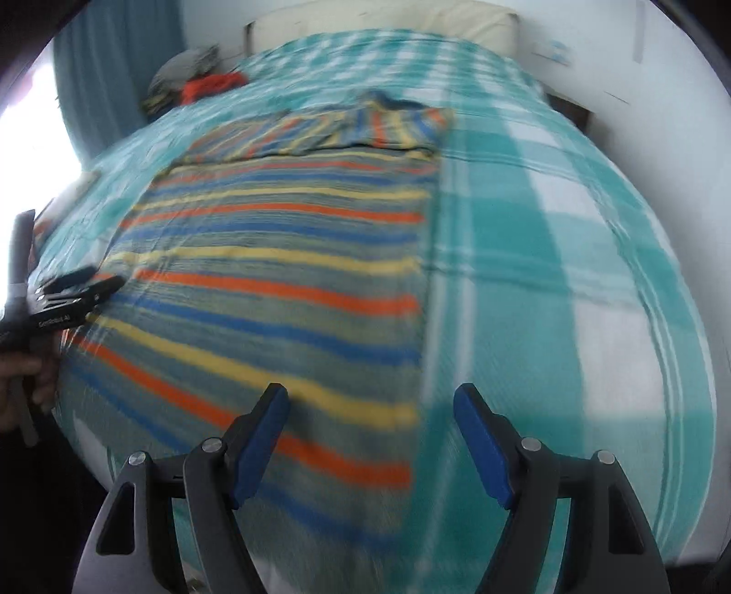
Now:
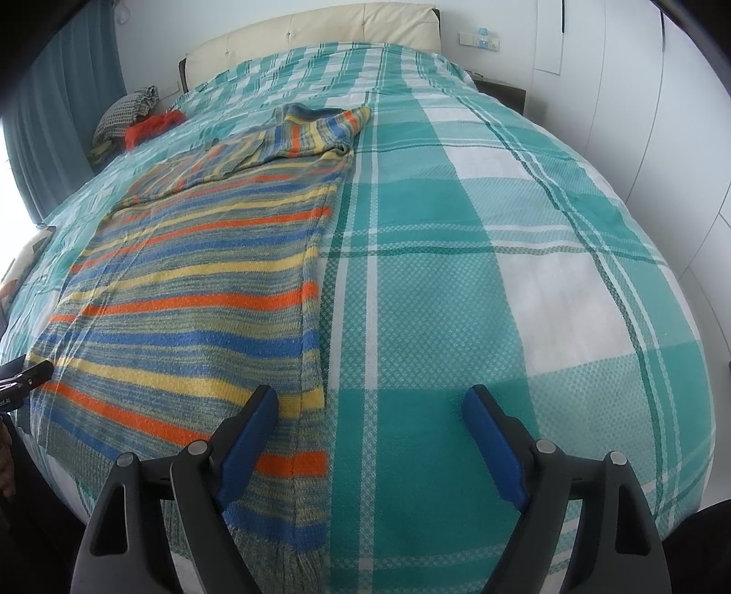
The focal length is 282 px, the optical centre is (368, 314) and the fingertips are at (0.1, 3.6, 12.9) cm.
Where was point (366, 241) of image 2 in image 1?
[459, 259]
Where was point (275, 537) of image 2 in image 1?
[353, 541]
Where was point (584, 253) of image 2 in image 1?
[641, 310]
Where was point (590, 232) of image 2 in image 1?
[649, 289]
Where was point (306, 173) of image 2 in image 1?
[394, 169]
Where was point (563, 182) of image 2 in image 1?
[631, 232]
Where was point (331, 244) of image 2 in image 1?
[425, 255]
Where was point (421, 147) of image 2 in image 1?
[504, 165]
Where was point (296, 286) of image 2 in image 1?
[395, 296]
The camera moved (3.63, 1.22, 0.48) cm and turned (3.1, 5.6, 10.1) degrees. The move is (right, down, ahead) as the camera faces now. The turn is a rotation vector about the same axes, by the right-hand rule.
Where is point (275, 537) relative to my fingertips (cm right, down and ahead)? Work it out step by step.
Match in image 1: (353, 541)
Lens distortion: too large to triangulate
Depth: about 7.8 cm
Right of the camera: about -3.5 cm
Down from the camera: about 8.6 cm
From the fingertips = (right, down, depth) - fingertips = (-3.5, 8.6, 7.8) - (0.1, 3.6, 12.9) = (-3.6, 5.0, -5.1) cm
Between the fingers? no
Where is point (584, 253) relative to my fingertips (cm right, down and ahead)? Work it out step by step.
Match in image 1: (641, 310)
Lens distortion: too large to triangulate
Depth: about 14.9 cm
Right of the camera: about 14.9 cm
Down from the camera: about -4.2 cm
From the fingertips = (right, down, depth) - fingertips = (14.9, -4.2, 14.9) - (0.1, 3.6, 12.9) = (14.8, -7.8, 2.0) cm
Between the fingers? no
